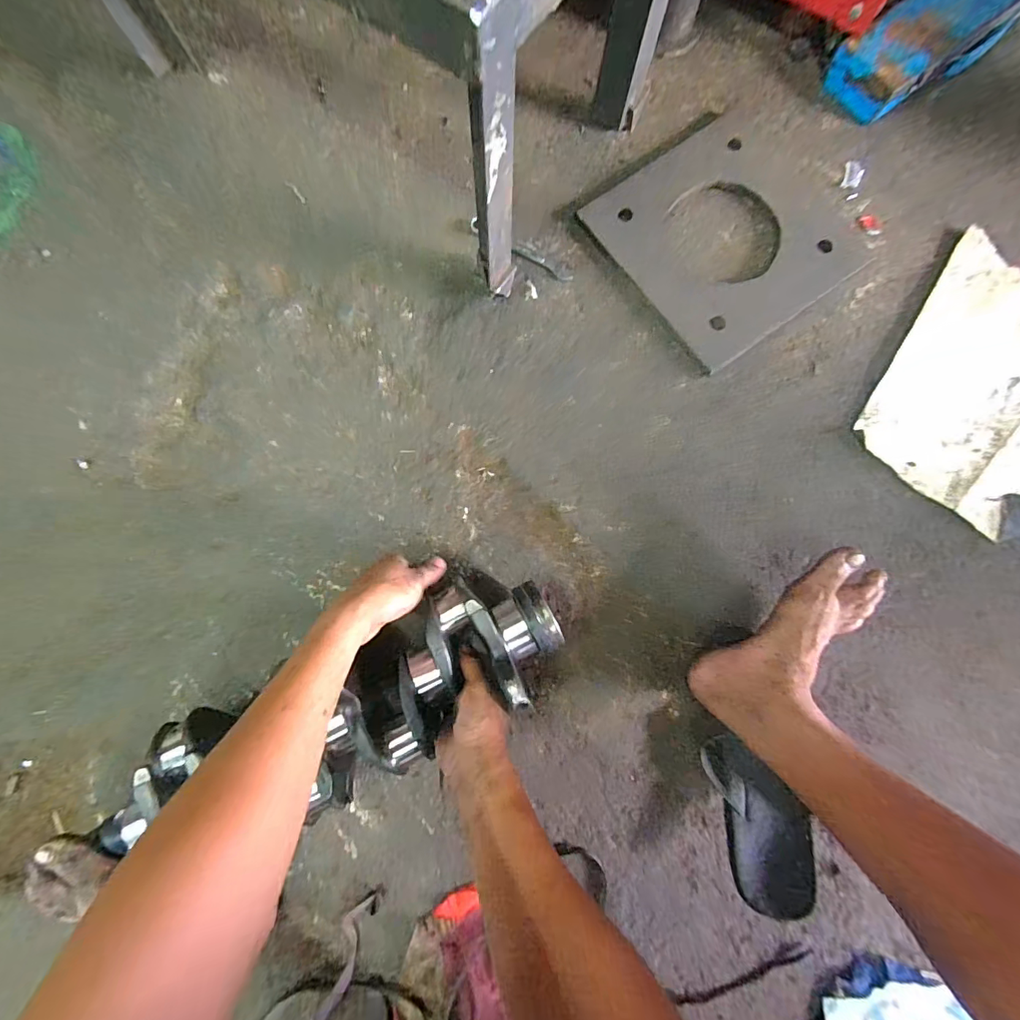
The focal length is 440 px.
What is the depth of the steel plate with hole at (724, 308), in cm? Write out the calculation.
Edges: (644, 300), (811, 175)
Physical size ≈ 29.2 cm
Size in pixels = √((811 - 644)² + (300 - 175)²) = 209 px
Distance = focal length · physical size / size in pixels = 440 · 29.2 / 209 = 61.5 cm
